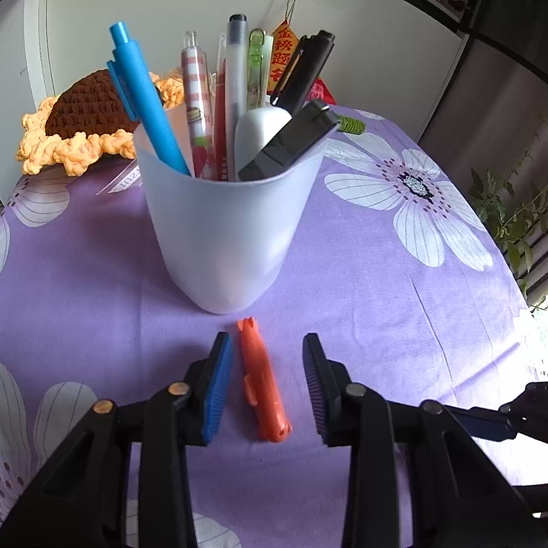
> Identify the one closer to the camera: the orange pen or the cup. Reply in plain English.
The cup, it seems.
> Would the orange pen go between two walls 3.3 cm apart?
Yep
